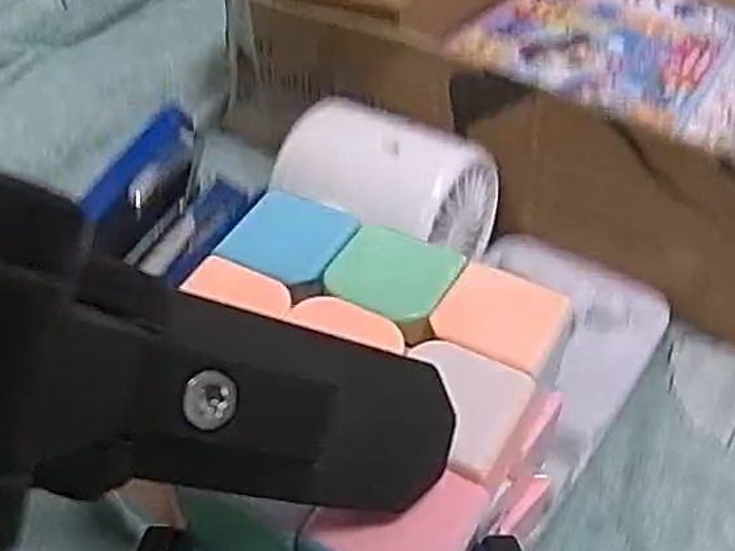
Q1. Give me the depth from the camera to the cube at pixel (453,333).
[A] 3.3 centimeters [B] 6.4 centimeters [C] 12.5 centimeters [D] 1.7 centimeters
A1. C

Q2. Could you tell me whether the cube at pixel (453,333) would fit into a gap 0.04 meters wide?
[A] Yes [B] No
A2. A

